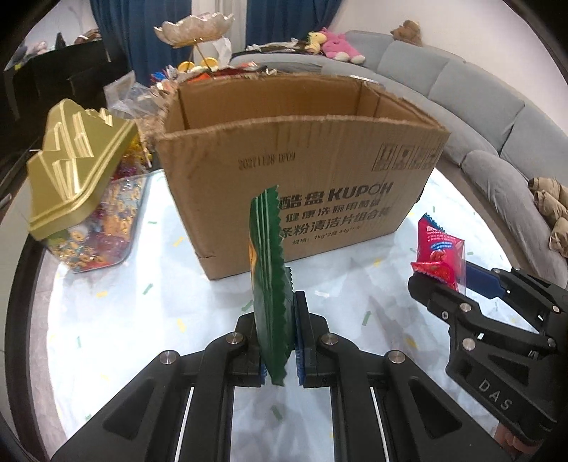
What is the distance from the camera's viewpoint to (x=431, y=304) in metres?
0.100

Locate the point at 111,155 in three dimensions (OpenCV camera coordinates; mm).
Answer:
(-195, -99, 179)

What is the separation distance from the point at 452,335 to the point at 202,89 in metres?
0.284

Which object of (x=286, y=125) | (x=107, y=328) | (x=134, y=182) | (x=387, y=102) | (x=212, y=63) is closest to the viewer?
(x=286, y=125)

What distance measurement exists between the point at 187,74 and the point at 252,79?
40.5 centimetres

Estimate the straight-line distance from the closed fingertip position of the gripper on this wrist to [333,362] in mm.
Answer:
65

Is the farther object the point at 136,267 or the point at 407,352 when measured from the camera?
the point at 136,267

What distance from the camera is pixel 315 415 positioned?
5.38 inches

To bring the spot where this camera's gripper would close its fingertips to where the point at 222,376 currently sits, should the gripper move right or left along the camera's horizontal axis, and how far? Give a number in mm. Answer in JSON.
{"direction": "left", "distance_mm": 18}

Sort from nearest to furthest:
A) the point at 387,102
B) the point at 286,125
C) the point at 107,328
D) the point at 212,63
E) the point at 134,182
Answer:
the point at 286,125, the point at 107,328, the point at 387,102, the point at 134,182, the point at 212,63

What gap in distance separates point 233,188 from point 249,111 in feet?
0.484

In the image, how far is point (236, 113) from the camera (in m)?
0.212

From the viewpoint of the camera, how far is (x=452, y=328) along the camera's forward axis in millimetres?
80

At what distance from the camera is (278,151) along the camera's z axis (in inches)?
4.47

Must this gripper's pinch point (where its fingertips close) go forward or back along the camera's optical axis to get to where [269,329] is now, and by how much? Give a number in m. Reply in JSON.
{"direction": "back", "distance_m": 0.063}

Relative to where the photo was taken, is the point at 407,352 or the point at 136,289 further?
the point at 136,289

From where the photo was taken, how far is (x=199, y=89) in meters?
0.175

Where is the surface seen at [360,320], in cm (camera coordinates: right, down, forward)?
(7.5, 7.5, 18.9)

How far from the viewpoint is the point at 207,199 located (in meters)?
0.125

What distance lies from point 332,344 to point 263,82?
246 mm

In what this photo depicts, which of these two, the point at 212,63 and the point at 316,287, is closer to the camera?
the point at 316,287

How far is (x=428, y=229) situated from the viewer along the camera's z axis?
13.3cm

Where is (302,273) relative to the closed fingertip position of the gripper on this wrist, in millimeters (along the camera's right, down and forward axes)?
(21, -3, 86)

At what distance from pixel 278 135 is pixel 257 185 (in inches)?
1.38

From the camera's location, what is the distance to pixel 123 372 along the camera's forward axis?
5.48 inches

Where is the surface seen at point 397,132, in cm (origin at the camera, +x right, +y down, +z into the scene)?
(8.1, -7.6, 12.3)

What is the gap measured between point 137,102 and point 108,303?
425 millimetres
